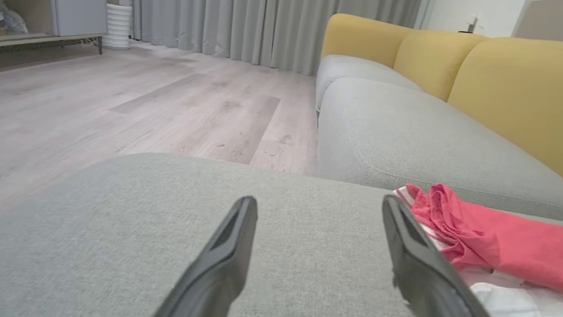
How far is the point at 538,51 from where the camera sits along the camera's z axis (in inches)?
37.79

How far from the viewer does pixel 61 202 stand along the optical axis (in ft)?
1.010

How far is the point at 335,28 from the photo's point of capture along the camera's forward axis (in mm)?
2651

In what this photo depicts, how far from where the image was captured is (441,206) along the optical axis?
273 mm

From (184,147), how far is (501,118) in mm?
1194

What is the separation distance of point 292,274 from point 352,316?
0.176 feet

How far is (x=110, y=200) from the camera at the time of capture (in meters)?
0.309

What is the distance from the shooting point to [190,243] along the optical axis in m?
0.256

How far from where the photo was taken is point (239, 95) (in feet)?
7.315

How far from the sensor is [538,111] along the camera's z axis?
864 mm

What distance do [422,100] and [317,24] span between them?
254.3 centimetres

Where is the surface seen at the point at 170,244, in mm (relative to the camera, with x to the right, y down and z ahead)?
(-86, 68, 253)

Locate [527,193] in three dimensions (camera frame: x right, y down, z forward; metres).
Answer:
(0.477, 0.066, 0.553)

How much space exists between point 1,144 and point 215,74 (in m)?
1.782

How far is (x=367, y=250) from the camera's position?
0.873ft

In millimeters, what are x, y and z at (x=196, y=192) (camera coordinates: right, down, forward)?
(-87, 36, 335)

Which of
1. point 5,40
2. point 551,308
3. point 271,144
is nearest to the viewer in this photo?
point 551,308

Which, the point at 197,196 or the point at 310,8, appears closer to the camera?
the point at 197,196

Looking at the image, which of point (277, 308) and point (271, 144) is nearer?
point (277, 308)

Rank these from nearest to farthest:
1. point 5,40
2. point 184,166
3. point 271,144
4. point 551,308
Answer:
point 551,308 → point 184,166 → point 271,144 → point 5,40

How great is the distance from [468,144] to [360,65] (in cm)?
143.6

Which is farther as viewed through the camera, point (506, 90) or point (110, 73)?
point (110, 73)

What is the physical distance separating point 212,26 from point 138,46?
75.8 centimetres
